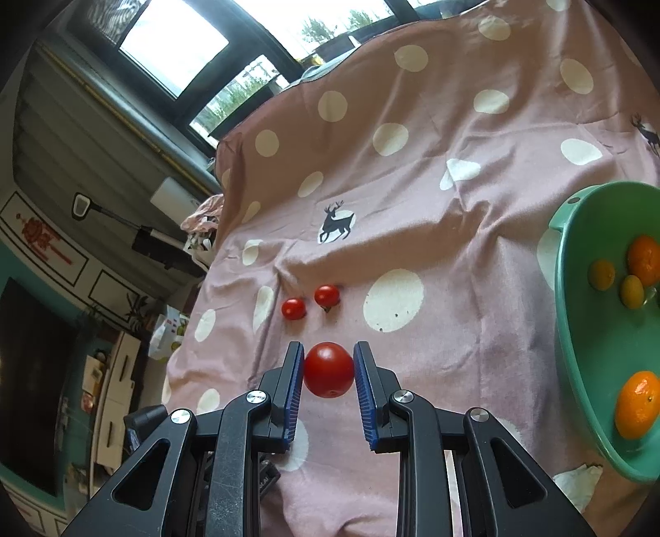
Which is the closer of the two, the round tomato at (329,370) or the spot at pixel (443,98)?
the round tomato at (329,370)
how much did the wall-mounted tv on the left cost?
Can't tell what the TV cost from a photo.
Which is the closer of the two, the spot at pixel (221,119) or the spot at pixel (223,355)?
the spot at pixel (223,355)
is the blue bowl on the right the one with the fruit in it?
The bowl on the right with the fruit in it is green, not blue.
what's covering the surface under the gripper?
a pink cloth with white dots
